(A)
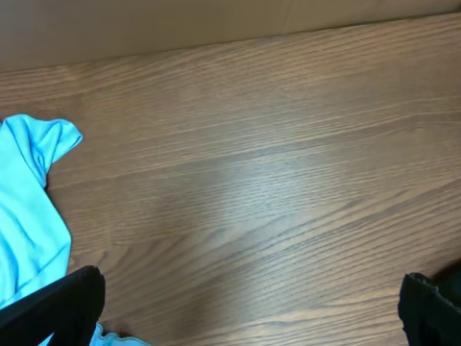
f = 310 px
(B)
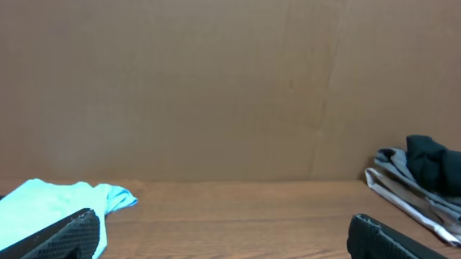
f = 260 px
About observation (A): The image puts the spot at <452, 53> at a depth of 45.3 cm.
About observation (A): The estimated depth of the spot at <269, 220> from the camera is 40.5 cm.
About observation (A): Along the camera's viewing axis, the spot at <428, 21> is 46.2 cm out.
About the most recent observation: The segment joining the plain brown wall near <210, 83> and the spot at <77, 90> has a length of 27.4 cm.
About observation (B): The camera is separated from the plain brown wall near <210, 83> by 57.5 cm.
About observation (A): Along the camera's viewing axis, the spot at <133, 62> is 44.0 cm out.
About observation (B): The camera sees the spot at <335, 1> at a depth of 57.2 cm.
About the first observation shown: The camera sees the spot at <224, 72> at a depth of 44.0 cm.
